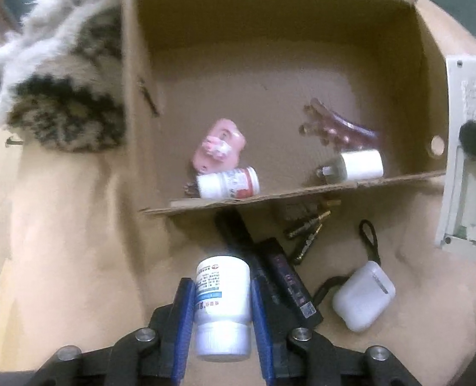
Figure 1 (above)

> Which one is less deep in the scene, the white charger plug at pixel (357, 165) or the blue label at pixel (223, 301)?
The blue label
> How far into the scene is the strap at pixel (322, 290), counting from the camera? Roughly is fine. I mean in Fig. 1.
0.18 m
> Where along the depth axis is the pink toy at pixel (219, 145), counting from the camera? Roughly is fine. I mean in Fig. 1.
0.21 m
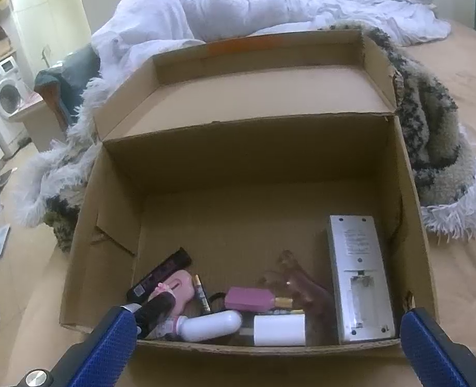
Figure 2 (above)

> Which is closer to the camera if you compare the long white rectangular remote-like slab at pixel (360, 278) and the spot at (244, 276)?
The long white rectangular remote-like slab at pixel (360, 278)
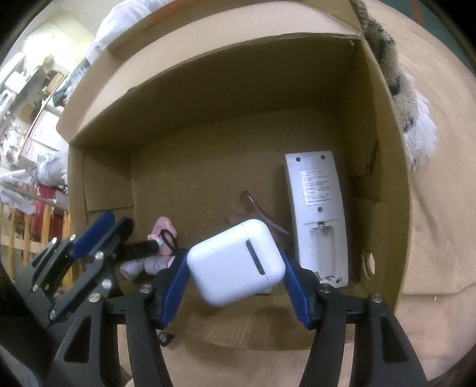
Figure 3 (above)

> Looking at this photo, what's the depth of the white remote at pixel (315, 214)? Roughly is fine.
0.14 m
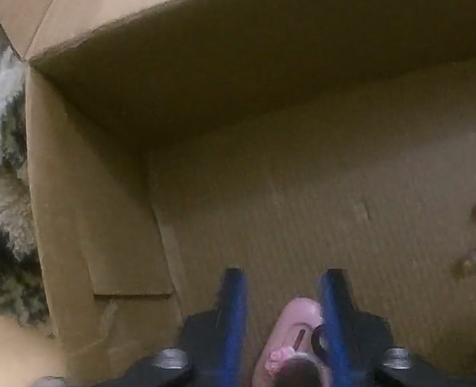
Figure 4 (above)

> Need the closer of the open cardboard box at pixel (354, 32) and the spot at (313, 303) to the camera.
The open cardboard box at pixel (354, 32)
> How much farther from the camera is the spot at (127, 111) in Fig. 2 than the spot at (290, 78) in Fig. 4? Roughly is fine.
0.17 m
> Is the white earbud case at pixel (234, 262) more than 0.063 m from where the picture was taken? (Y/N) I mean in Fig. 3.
Y
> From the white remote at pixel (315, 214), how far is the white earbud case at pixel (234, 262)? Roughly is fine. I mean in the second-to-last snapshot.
0.08 m
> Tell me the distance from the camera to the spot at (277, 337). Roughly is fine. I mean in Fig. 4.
0.18 m
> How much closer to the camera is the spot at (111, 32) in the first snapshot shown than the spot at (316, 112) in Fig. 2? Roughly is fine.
0.07 m
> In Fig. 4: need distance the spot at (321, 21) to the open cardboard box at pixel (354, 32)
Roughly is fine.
0.02 m
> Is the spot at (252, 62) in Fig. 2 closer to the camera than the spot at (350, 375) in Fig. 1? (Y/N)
N
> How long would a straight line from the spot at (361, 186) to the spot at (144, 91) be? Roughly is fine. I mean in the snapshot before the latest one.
0.18 m
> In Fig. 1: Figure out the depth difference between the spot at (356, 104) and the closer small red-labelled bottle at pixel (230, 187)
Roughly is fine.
0.05 m
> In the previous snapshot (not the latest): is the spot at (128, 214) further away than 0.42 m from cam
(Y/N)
N
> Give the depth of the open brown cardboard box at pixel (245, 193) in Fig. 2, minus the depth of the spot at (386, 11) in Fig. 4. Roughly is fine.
0.21 m
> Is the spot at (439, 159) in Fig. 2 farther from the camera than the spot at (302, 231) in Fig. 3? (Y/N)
Y
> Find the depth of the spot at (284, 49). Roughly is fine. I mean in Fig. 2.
0.39 m
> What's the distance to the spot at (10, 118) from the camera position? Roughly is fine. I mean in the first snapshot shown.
0.20 m
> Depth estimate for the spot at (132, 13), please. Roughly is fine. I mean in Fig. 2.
0.65 m
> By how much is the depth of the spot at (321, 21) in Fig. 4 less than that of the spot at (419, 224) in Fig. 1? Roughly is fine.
0.07 m
